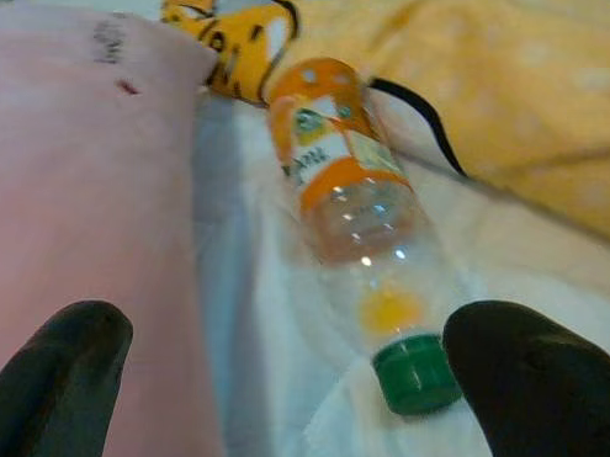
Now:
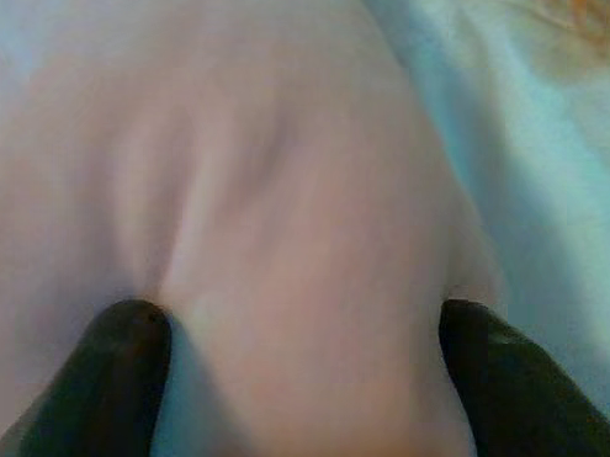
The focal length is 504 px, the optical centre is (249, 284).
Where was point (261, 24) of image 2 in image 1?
[108, 190]
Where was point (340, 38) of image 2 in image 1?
[156, 208]
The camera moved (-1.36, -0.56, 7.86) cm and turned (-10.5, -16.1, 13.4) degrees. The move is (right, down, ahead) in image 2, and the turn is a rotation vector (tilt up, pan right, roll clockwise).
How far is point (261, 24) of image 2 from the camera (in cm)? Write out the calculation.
Same point in image 1: (108, 190)
Lens distortion: small
Corrected for the turn = (108, 190) rotated by (10.5, 16.1, -13.4) degrees = (221, 116)
Parallax in y = 116 − 24 = 92 px
Pixels from centre = 116 − 284 = -168 px
Depth = (focal length × move down − pixels from centre × move ahead) / parallax = (504 × (-0.56) − (-168) × 7.86) / 92 = (-282.24 − (-1320.48)) / 92 = 1038.24 / 92 = 11.3 cm
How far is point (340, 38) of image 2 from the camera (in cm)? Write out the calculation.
Same point in image 1: (156, 208)
Lens distortion: small
Corrected for the turn = (156, 208) rotated by (10.5, 16.1, -13.4) degrees = (270, 120)
Parallax in y = 120 − 38 = 82 px
Pixels from centre = 120 − 284 = -164 px
Depth = (focal length × move down − pixels from centre × move ahead) / parallax = (504 × (-0.56) − (-164) × 7.86) / 82 = (-282.24 − (-1289.04)) / 82 = 1006.8 / 82 = 12.3 cm
